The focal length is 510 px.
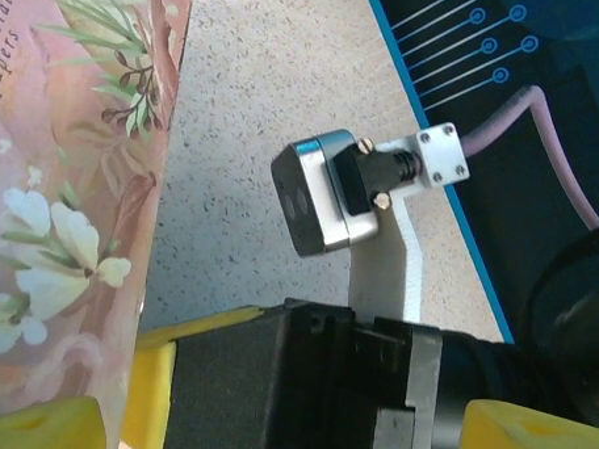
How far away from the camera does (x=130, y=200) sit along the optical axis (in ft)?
0.449

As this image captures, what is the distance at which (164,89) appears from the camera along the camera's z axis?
0.509 ft

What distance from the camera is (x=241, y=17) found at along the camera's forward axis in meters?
0.366

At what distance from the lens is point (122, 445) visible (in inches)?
7.85

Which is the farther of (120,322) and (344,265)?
(344,265)

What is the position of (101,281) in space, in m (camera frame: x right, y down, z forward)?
(-0.049, 0.014, 0.124)

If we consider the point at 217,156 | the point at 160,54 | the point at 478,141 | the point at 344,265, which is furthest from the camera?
the point at 344,265

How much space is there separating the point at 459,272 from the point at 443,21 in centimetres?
30.6

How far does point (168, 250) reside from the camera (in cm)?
24.9

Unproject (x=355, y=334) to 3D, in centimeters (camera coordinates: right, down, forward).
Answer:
(1.8, 3.6, 16.7)

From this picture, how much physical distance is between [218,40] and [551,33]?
422mm

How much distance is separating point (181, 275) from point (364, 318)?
0.337ft

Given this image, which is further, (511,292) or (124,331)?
(511,292)

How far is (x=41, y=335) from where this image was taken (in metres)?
0.109

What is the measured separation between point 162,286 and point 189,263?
0.077 ft

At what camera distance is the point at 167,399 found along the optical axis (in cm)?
14.6

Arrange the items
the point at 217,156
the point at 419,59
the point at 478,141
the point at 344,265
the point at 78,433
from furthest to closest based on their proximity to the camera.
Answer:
the point at 419,59, the point at 344,265, the point at 217,156, the point at 478,141, the point at 78,433

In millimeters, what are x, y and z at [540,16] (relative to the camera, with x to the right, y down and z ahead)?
(267, -231, 584)

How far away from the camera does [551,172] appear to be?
616 mm

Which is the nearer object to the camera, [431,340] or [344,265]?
[431,340]

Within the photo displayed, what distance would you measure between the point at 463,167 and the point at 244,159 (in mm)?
172

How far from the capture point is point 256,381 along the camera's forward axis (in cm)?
15.3

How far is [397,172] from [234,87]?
19.4 cm
